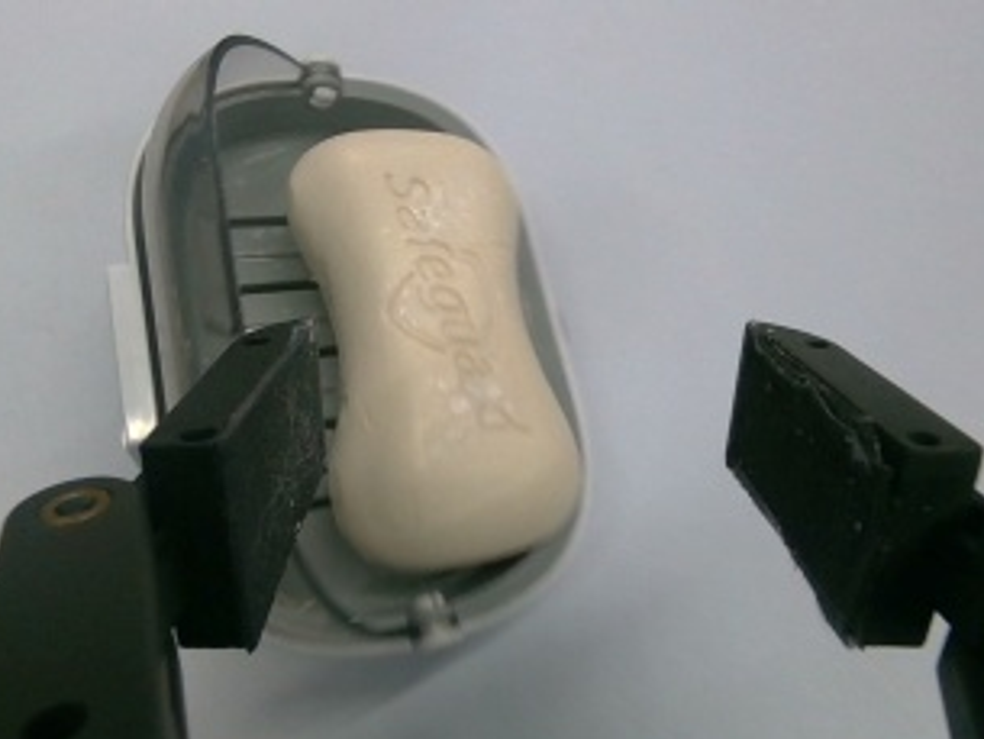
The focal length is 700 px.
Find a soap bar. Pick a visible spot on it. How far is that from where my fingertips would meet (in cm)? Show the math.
Where the fingertips would meet: pixel (515, 357), depth ≈ 10.8 cm
Soap bar: pixel (437, 343), depth ≈ 14.4 cm
Ahead = object depth − fingertip depth = 14.4 − 10.8 = 3.6 cm
Right of the fingertips ≈ -1.4 cm
Down from the fingertips ≈ -0.4 cm
Straight-line distance = √(ahead² + right² + down²) = √(3.6² + (-1.4)² + (-0.4)²) = 3.9 cm
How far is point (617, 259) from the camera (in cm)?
20.9
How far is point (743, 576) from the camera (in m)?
0.189
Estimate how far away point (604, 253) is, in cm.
20.8
